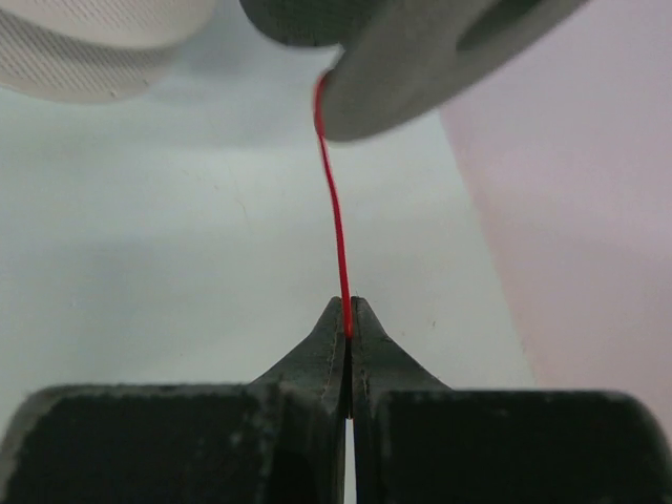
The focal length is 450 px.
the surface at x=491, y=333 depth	58.3 centimeters
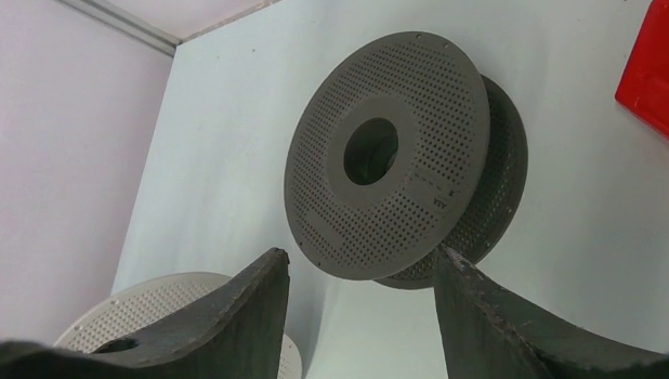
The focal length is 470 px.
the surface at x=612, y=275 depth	27.8 centimeters
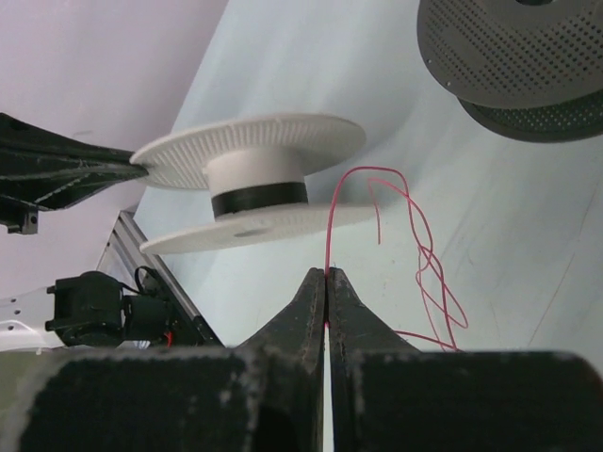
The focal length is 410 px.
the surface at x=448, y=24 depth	30.2 centimeters
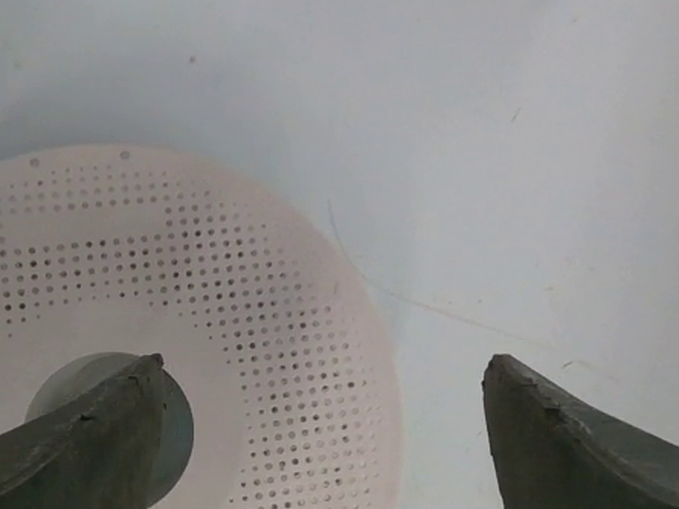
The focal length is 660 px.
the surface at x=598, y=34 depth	35.8 centimeters
